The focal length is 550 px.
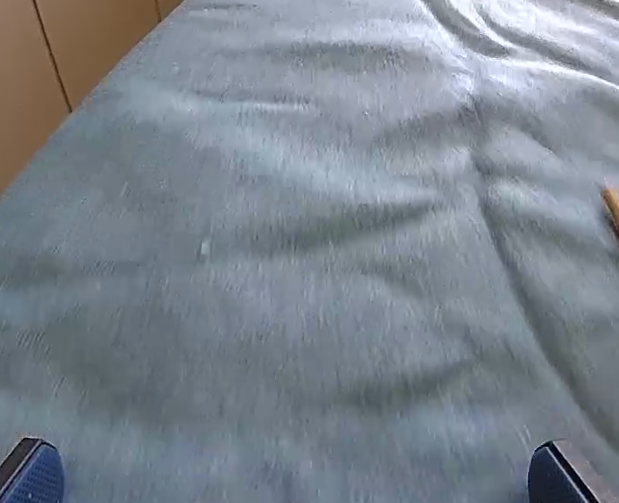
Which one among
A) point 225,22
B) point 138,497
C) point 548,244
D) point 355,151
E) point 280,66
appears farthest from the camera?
point 225,22

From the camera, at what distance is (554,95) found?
20.1 cm

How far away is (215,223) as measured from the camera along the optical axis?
15.4 centimetres

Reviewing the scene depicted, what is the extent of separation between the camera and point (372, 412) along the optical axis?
0.399 feet

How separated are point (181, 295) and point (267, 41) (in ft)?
0.410

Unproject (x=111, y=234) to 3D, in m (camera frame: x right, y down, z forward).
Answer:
(-0.057, -0.005, 0.150)

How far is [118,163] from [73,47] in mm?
984

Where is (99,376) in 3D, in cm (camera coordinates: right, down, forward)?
(-5.1, 3.0, 12.4)

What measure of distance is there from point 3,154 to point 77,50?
0.274 meters

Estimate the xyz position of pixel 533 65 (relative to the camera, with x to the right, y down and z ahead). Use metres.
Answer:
(0.096, -0.081, 0.213)

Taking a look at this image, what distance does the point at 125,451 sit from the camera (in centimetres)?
11.3

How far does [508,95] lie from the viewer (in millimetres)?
198

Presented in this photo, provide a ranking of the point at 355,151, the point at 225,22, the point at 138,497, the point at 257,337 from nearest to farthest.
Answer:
the point at 138,497 → the point at 257,337 → the point at 355,151 → the point at 225,22

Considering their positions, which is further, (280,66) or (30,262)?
(280,66)

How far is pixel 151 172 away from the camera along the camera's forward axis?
0.165 metres

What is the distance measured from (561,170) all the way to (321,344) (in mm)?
106

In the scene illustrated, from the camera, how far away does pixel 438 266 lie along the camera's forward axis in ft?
0.483

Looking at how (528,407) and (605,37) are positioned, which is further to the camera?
(605,37)

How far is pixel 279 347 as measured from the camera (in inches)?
5.16

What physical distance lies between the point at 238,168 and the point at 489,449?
0.356 ft

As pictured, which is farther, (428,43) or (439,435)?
(428,43)

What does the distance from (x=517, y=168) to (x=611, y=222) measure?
0.036 meters

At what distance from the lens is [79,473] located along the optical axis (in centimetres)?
10.9
